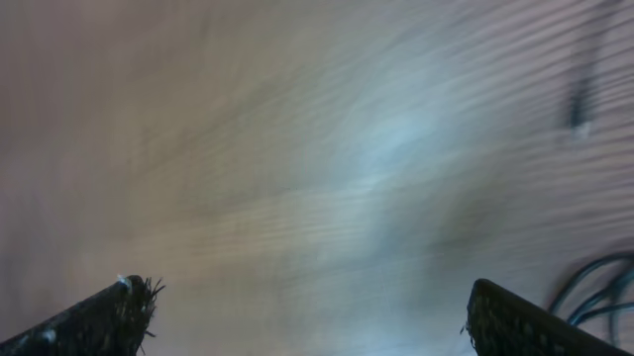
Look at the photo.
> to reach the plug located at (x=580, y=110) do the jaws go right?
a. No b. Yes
b
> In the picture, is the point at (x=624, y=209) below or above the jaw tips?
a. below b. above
b
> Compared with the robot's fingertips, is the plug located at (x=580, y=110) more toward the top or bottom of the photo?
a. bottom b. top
b
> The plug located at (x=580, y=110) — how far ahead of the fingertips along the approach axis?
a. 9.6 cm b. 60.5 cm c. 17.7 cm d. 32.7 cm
c
